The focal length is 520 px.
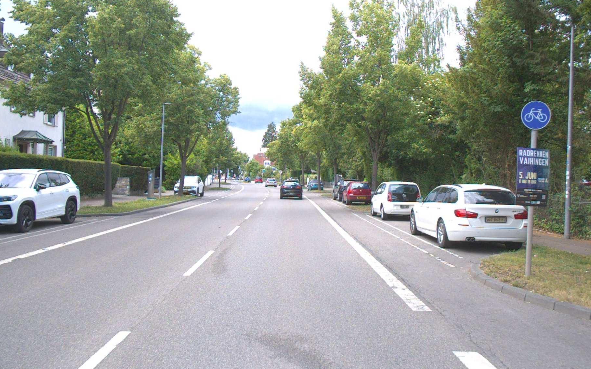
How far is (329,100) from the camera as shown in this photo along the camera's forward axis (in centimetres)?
2577

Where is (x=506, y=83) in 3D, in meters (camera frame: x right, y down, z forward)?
(6.30, -2.86, 15.57)

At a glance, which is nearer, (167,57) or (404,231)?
(404,231)

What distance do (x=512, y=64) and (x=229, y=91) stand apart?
960 inches

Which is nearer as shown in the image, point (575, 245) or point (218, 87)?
point (575, 245)

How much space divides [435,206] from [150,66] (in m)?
14.7

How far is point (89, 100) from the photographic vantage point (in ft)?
70.9

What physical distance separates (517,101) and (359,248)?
26.0 feet

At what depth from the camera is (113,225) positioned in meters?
16.6

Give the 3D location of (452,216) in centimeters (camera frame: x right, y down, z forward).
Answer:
(356, 68, 1188)

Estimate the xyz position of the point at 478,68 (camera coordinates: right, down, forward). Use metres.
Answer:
(5.63, -3.42, 16.06)

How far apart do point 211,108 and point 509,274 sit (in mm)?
32903

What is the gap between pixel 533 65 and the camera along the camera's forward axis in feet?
52.6

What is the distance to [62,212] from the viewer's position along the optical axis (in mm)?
16347

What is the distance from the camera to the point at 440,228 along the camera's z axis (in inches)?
497

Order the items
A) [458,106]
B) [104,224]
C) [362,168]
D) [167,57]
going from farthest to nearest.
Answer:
[362,168] > [167,57] > [458,106] > [104,224]

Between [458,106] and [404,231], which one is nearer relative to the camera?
[404,231]

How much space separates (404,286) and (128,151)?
48.2 metres

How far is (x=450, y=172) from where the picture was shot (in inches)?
1025

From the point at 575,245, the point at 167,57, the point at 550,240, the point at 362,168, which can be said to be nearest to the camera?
the point at 575,245

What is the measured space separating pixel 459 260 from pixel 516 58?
350 inches

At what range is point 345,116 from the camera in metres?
26.1

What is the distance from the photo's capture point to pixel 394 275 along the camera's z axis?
28.3 ft
